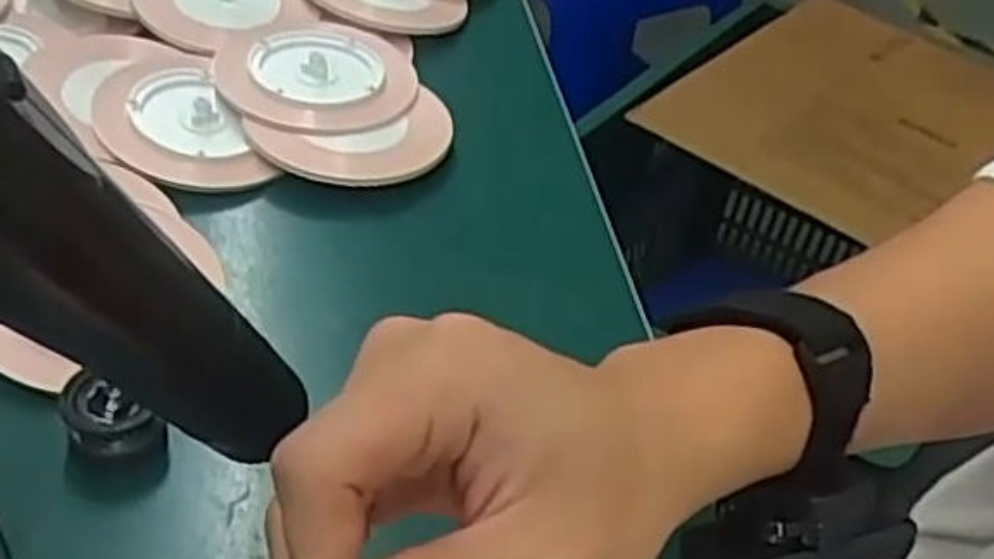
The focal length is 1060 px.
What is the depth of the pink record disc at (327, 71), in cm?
54.6
